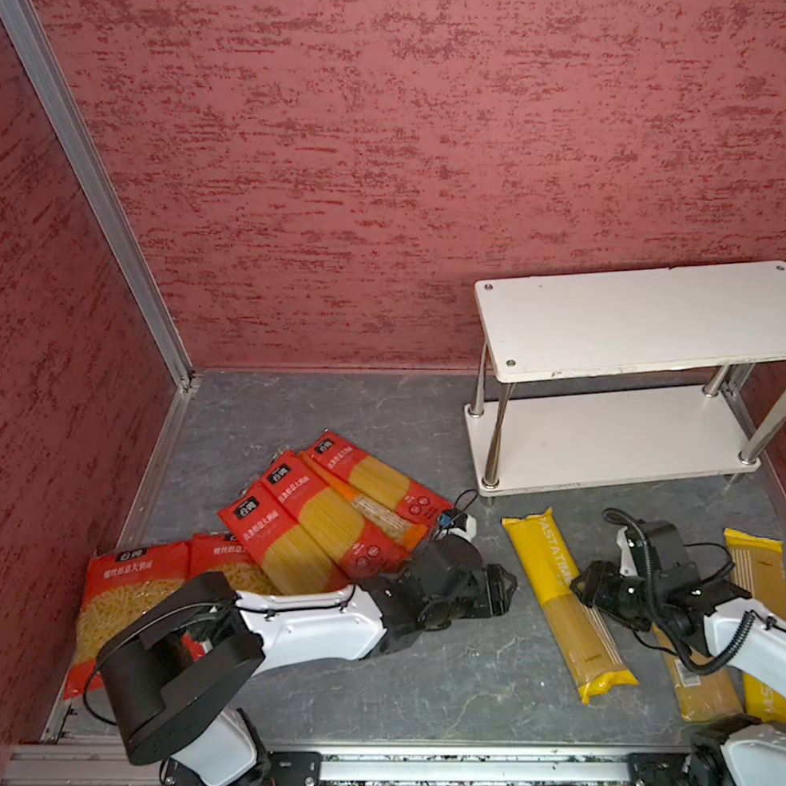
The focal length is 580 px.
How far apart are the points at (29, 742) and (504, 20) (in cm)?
117.2
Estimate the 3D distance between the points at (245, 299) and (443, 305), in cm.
38.4
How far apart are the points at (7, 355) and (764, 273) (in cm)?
109.6
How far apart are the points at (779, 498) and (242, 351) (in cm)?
111.3
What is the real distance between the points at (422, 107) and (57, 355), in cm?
65.2
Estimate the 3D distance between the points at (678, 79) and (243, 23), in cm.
60.1
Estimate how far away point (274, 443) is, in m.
1.13
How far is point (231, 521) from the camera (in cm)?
93.5
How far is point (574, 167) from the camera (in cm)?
91.2
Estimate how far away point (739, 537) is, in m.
0.98
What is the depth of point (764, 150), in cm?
90.4
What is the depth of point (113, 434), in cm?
101.1
